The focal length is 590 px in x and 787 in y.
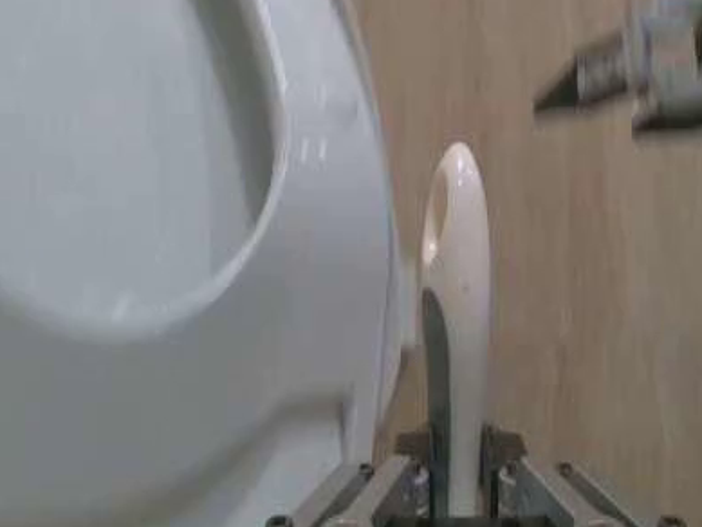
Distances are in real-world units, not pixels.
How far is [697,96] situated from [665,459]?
19.19 inches

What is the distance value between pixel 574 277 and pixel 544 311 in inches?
2.01

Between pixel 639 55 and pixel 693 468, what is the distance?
1.673ft

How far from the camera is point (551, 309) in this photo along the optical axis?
728 mm

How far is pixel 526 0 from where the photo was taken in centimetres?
79.0

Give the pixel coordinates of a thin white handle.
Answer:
[453,313]

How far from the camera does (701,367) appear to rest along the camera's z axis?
2.071 feet

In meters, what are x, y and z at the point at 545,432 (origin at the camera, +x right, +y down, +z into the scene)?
(0.243, 0.159, 0.715)

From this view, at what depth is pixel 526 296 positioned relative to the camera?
74.6 cm

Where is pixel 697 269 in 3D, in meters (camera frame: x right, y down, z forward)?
(0.406, 0.005, 0.644)

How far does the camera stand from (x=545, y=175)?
74.2 cm

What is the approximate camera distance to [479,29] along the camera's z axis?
0.813 m

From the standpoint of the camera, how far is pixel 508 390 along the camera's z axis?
73.9cm

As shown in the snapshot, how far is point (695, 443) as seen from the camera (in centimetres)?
62.7

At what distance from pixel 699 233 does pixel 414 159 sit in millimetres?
386
